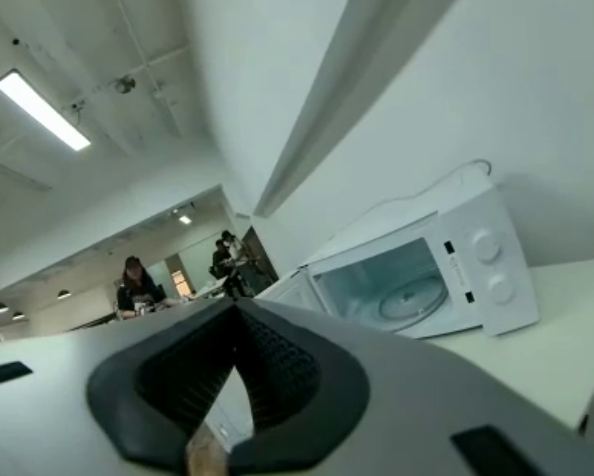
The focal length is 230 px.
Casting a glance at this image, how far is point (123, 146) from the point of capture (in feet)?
8.121

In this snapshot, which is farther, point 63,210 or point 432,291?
point 63,210

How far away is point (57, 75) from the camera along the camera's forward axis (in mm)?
1019

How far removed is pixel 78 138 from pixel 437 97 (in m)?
2.778

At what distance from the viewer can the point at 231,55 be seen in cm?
99.4

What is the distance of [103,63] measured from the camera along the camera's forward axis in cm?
128.4

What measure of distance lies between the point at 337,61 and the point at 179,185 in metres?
2.951

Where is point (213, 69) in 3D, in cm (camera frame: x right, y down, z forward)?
(-58.5, -126.0, 136.2)

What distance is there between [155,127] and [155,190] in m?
0.946

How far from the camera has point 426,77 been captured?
517 mm

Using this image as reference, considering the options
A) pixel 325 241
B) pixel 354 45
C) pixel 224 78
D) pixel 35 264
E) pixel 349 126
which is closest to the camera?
pixel 354 45

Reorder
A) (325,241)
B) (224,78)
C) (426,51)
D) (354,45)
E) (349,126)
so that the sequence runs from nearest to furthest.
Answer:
(426,51) → (354,45) → (349,126) → (224,78) → (325,241)

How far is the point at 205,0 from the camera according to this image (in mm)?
805

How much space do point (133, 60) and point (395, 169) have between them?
8.278 feet

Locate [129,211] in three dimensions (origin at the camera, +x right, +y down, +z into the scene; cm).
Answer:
(-232.2, -28.0, 269.2)

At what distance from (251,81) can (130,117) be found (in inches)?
90.23

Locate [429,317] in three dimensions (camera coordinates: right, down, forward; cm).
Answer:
(28.3, 17.4, 48.8)

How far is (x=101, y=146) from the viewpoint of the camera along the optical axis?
234.4 cm

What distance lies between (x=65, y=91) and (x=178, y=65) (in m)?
1.228

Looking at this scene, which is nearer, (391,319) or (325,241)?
(391,319)

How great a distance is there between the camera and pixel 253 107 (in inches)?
46.18

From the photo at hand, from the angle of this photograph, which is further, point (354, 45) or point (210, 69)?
point (210, 69)

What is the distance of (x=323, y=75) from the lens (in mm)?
657
